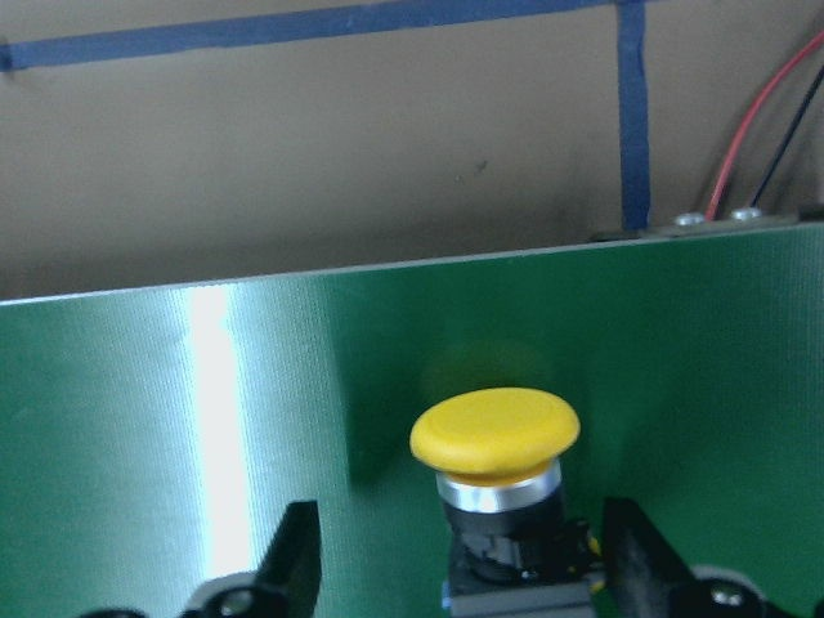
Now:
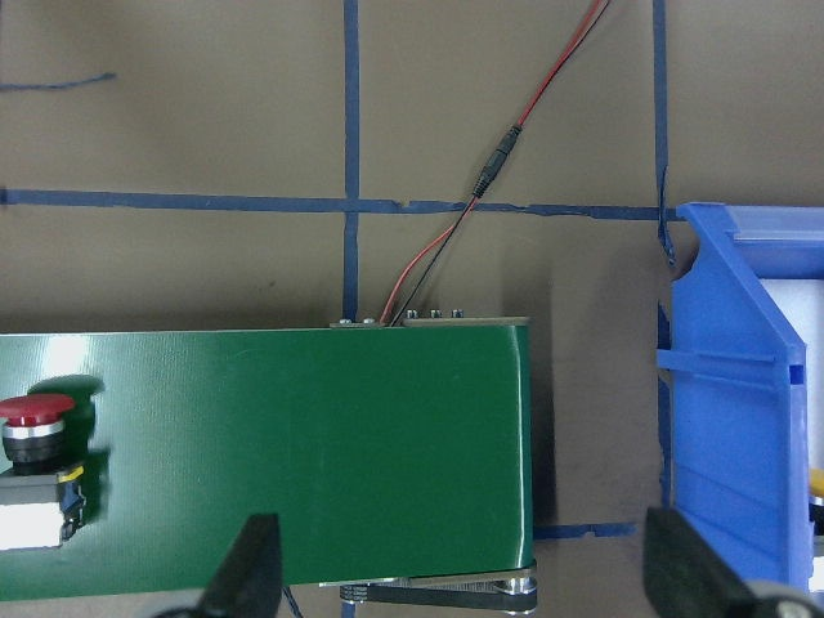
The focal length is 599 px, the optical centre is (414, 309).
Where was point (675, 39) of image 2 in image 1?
out of view
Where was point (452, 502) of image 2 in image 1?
out of view
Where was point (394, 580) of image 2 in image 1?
out of view
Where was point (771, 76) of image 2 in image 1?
out of view
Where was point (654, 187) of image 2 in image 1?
out of view
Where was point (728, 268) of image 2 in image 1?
out of view
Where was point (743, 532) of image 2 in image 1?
out of view
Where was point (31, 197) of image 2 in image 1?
[49, 53]
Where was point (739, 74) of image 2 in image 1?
out of view
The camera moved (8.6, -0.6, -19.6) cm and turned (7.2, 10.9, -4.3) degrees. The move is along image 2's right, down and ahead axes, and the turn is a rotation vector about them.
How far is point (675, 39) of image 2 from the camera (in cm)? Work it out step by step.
In image 1: out of view, so can't triangulate
Depth ≈ 46.0 cm
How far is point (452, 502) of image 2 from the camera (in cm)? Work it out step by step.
In image 1: out of view, so can't triangulate
Depth ≈ 36.3 cm
